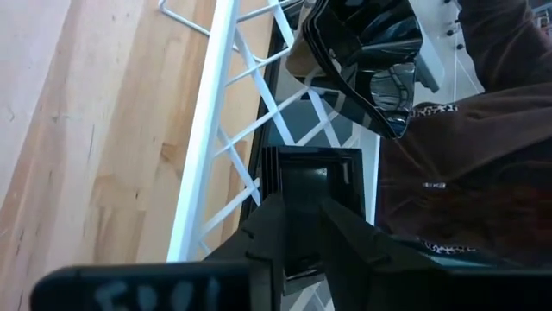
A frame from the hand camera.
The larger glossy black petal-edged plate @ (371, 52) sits 15.9 centimeters from the camera.
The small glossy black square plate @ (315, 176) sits 14.0 centimeters from the camera.
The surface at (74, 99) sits 20.8 centimeters from the camera.
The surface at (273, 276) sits 6.6 centimeters from the camera.
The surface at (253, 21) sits 32.7 centimeters from the camera.
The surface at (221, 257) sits 6.1 centimeters from the camera.
